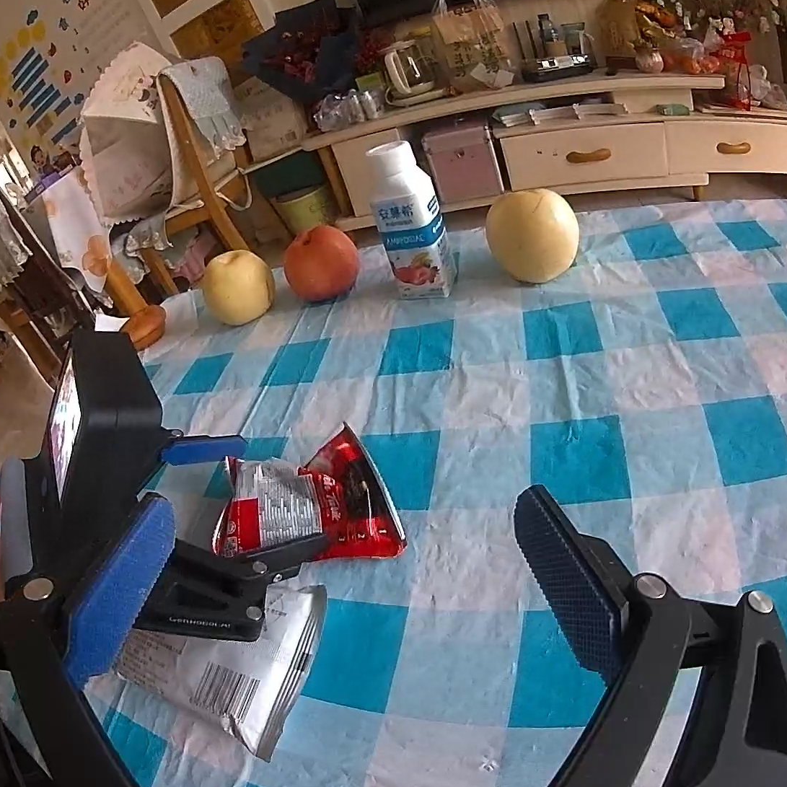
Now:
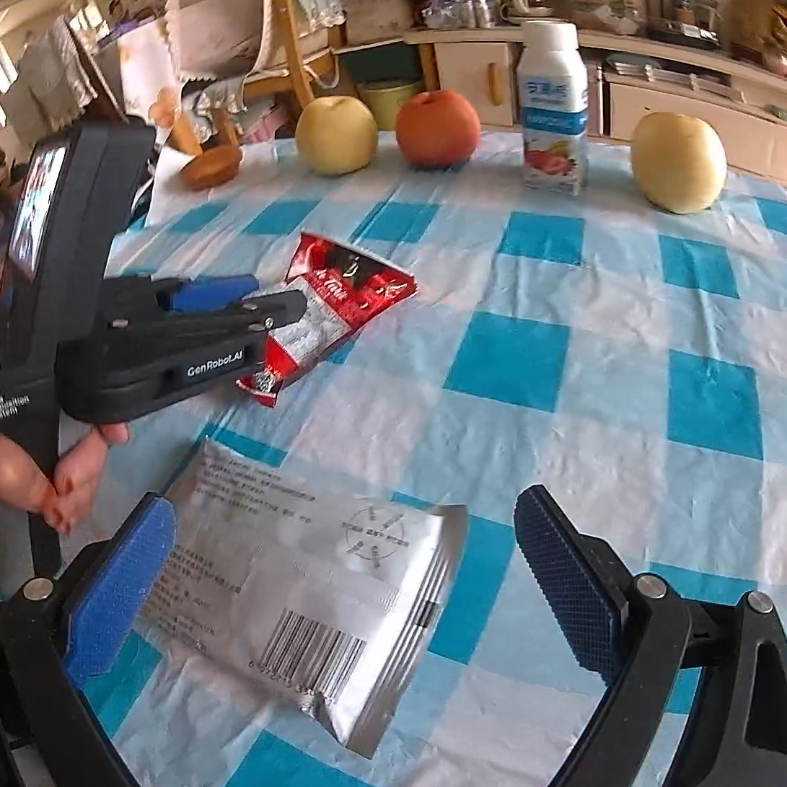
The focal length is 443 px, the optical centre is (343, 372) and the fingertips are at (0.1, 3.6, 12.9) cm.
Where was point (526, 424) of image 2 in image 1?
[406, 524]
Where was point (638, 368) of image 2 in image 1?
[502, 449]
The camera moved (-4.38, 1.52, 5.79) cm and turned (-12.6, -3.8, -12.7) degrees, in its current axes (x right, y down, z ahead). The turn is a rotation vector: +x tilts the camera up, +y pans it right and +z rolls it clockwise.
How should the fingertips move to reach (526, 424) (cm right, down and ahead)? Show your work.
Match in image 1: (406, 524)
Lens distortion: too large to triangulate
Depth ≈ 18.2 cm
Right of the camera ≈ 8.1 cm
Down from the camera ≈ 2.3 cm
From the fingertips = (right, down, depth) - fingertips = (8.1, 2.3, 18.2) - (0.1, 3.6, 12.9) = (8.0, -1.3, 5.3) cm
Would closing now pinch that exact spot? no
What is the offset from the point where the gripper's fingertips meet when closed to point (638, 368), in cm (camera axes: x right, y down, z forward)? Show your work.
Match in image 1: (502, 449)
Lens distortion: too large to triangulate
Depth ≈ 18.1 cm
Right of the camera ≈ 14.4 cm
Down from the camera ≈ -0.2 cm
From the fingertips = (right, down, depth) - fingertips = (14.4, -0.2, 18.1) - (0.1, 3.6, 12.9) = (14.3, -3.8, 5.2) cm
Would closing now pinch that exact spot? no
